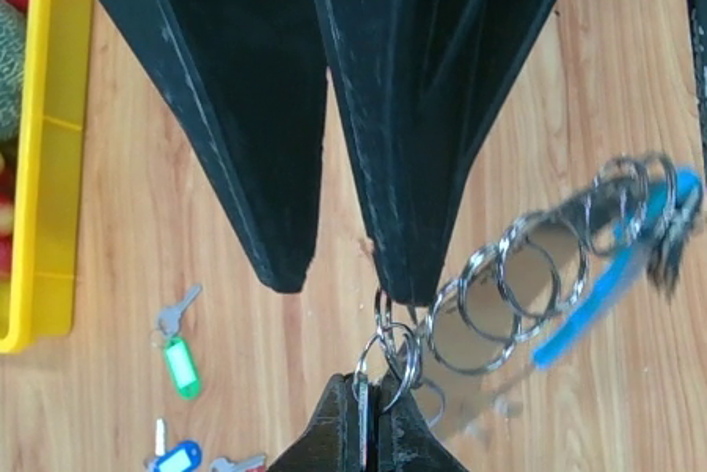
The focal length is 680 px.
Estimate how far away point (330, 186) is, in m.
0.461
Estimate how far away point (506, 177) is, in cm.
40.6
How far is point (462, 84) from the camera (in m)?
0.124
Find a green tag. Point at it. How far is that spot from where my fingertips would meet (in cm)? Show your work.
Where the fingertips would meet: at (370, 391), depth ≈ 14.9 cm
Green tag: at (181, 367), depth ≈ 51.1 cm
Forward = object depth - fingertip depth = 51.1 - 14.9 = 36.2 cm
Right of the fingertips ≈ -14.6 cm
Down from the fingertips ≈ 2.4 cm
Total distance = sqrt(forward^2 + right^2 + down^2) = sqrt(36.2^2 + (-14.6)^2 + 2.4^2) = 39.1 cm
